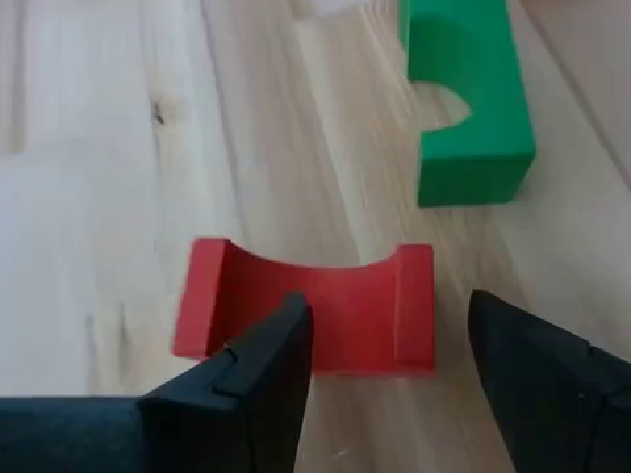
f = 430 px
[request] The red block at [354, 318] closer than 2 cm to the fingertips? Answer in JSON.
[reply] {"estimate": true}
